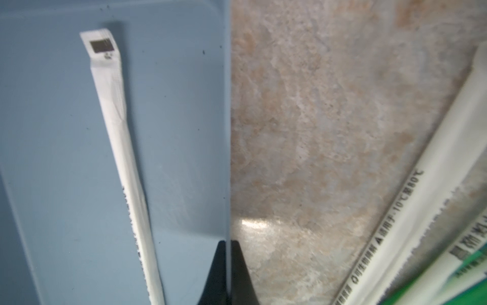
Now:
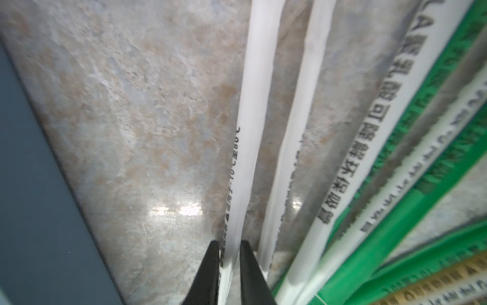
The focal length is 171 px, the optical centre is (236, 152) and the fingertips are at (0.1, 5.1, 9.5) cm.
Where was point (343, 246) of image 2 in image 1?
[459, 283]
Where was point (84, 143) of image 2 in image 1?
[257, 149]
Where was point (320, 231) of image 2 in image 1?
[449, 265]
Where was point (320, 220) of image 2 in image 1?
[454, 256]
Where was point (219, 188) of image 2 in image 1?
[365, 213]
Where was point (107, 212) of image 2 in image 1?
[249, 211]
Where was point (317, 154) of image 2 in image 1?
[462, 204]
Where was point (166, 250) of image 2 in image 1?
[290, 256]
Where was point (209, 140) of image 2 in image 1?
[373, 172]
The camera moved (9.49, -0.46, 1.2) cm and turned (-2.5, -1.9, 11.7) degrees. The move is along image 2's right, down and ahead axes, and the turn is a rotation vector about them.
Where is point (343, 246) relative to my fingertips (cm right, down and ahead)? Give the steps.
Same point in image 1: (459, 283)
Lens distortion: small
Corrected for the turn = (459, 283) rotated by (2.5, 1.9, -11.7) degrees = (491, 229)
Disparity in x = 491 - 343 = 148 px
Pixels from centre = 491 - 236 = 255 px
Depth = (focal length * move right - pixels from centre * move ahead) / disparity = (171 * 9.49 - 255 * 1.2) / 148 = (1622.79 - 306) / 148 = 1316.79 / 148 = 8.9 cm
Right of the camera: about 5.6 cm
Down from the camera: about 4.5 cm
From the fingertips = (right, down, depth) - fingertips = (5.6, 4.5, 8.9) - (0.1, 5.1, 9.5) = (5.5, -0.6, -0.6) cm
Between the fingers? no
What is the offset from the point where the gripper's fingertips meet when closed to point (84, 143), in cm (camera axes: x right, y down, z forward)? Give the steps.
Same point in image 1: (257, 149)
Lens distortion: small
Corrected for the turn = (257, 149) rotated by (2.5, 1.9, -11.7) degrees = (261, 137)
Disparity in x = 261 - 84 = 177 px
Pixels from centre = 261 - 236 = 25 px
Depth = (focal length * move right - pixels from centre * move ahead) / disparity = (171 * 9.49 - 25 * 1.2) / 177 = (1622.79 - 30) / 177 = 1592.79 / 177 = 9.0 cm
Right of the camera = (x - centre x) * depth / focal length = (84 - 236) * 9.0 / 171 = -8.0 cm
Down from the camera = (y - centre y) * depth / focal length = (143 - 152) * 9.0 / 171 = -0.5 cm
From the fingertips = (right, down, depth) - fingertips = (-8.0, -0.5, 9.0) - (0.1, 5.1, 9.5) = (-8.1, -5.6, -0.5) cm
Between the fingers? no
